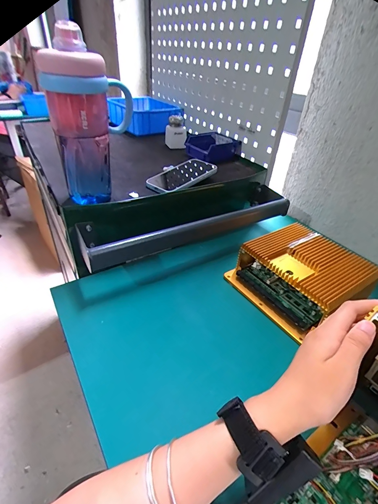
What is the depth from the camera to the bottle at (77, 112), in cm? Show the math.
Edge pixels: (60, 20), (109, 201)
True size across the view ~ 29.4 cm
Apparent size = sqrt((109 - 60)**2 + (201 - 20)**2) = 188 px
Focal length ~ 270 px
Depth = focal length * true size / apparent size = 270 * 29.4 / 188 = 42.2 cm
